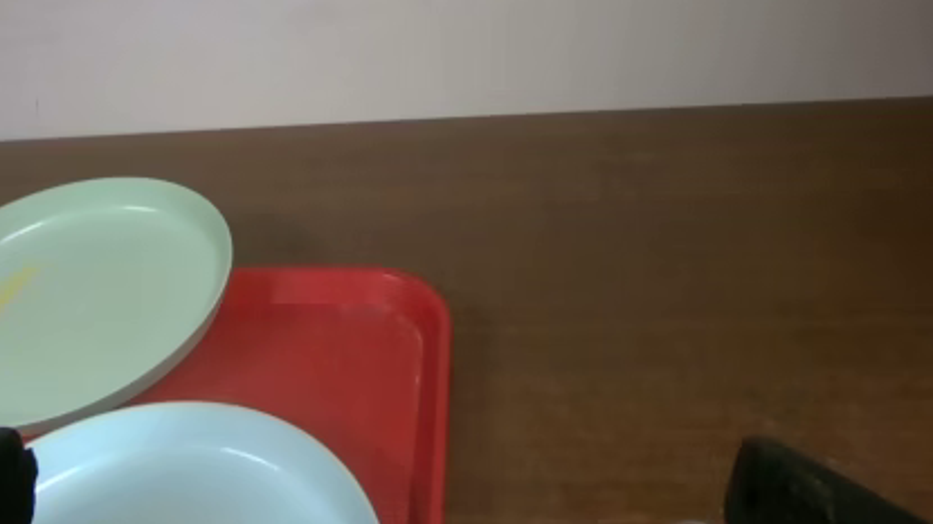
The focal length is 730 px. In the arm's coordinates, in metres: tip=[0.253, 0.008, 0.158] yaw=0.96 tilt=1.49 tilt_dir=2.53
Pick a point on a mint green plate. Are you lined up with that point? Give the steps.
Mint green plate: pixel (50, 309)
Where the gripper would land if lowered straight down: below the picture
Error right in the picture ≈ -0.195 m
Error up in the picture ≈ 0.256 m
Picture right, in the arm's axes = (cos(yaw), sin(yaw)) = (cos(0.96), sin(0.96)) = (0.574, 0.819)
Picture up, in the arm's axes = (-sin(yaw), cos(yaw)) = (-0.819, 0.574)
Move = error right · picture right + error up · picture up = -0.195 · (0.574, 0.819) + 0.256 · (-0.819, 0.574) = (-0.322, -0.013) m
Target = tip + move = (0.253, 0.008) + (-0.322, -0.013) = (-0.069, -0.005) m
Length of the move = √((-0.322)² + (-0.013)²) = 0.322 m
Lined up (within 0.02 m)? 0.322 ≥ 0.02, so no
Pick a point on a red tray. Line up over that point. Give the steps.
Red tray: pixel (324, 349)
Where the gripper would land if lowered straight down: below the picture
Error right in the picture ≈ -0.042 m
Error up in the picture ≈ 0.223 m
Picture right, in the arm's axes = (cos(yaw), sin(yaw)) = (cos(0.96), sin(0.96)) = (0.574, 0.819)
Picture up, in the arm's axes = (-sin(yaw), cos(yaw)) = (-0.819, 0.574)
Move = error right · picture right + error up · picture up = -0.042 · (0.574, 0.819) + 0.223 · (-0.819, 0.574) = (-0.207, 0.094) m
Target = tip + move = (0.253, 0.008) + (-0.207, 0.094) = (0.046, 0.102) m
Length of the move = √((-0.207)² + 0.094²) = 0.227 m
Already lined up (within 0.02 m)? 0.227 ≥ 0.02, so no
